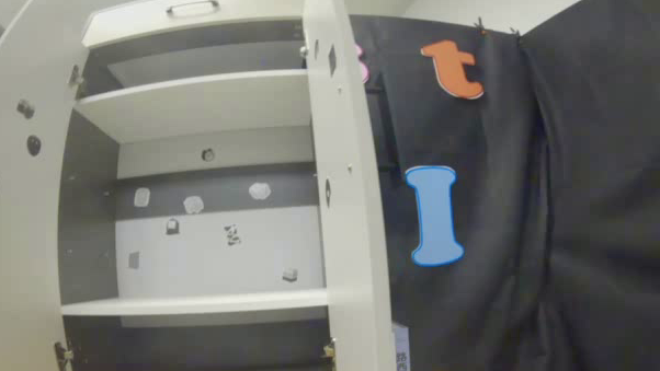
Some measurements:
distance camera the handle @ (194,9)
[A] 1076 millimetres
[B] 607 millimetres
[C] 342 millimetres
B
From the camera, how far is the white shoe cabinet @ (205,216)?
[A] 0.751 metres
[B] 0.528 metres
A
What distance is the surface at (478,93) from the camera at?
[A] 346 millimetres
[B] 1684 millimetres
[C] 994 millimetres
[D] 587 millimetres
C
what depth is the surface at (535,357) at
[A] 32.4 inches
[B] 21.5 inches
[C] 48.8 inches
A
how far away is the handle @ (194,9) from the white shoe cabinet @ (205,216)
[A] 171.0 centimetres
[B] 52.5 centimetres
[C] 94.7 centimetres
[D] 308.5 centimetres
B
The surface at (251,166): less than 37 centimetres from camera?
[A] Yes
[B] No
B
